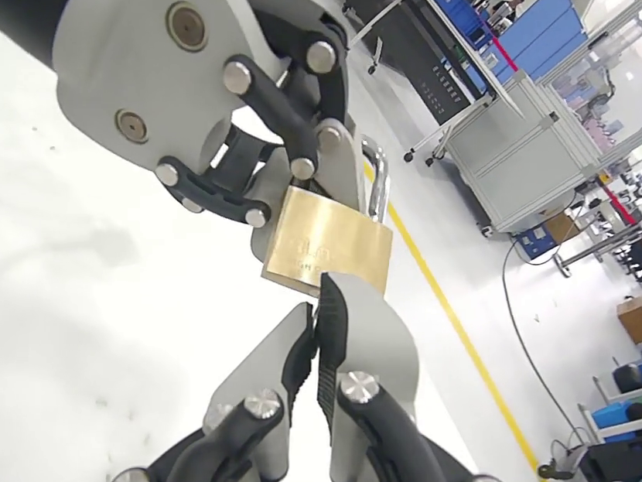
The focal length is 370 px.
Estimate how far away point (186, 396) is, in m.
0.290
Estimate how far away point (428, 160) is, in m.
2.920
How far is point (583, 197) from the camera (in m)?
2.890
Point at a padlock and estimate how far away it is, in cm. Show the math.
Location: (317, 235)
Edges: (275, 230), (388, 271)
Size in the image = sqrt((388 - 275)^2 + (271 - 230)^2) = 120 px
Real size ≈ 4.4 cm
Distance = focal length * real size / size in the image = 370 * 4.4 / 120 = 13.6 cm
